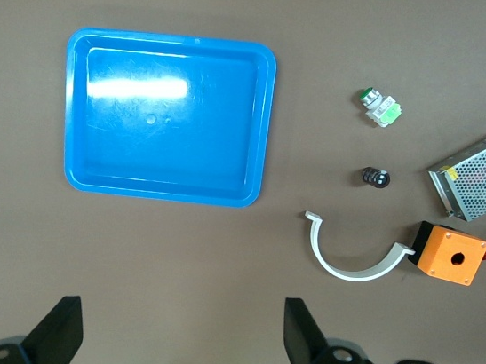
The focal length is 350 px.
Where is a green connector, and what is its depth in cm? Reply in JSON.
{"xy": [379, 107], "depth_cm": 54.1}
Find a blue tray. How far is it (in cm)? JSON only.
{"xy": [78, 104], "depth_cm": 57.2}
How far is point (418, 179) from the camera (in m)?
0.59
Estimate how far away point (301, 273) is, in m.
0.63
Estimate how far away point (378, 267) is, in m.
0.61
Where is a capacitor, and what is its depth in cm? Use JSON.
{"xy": [376, 177], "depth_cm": 54.4}
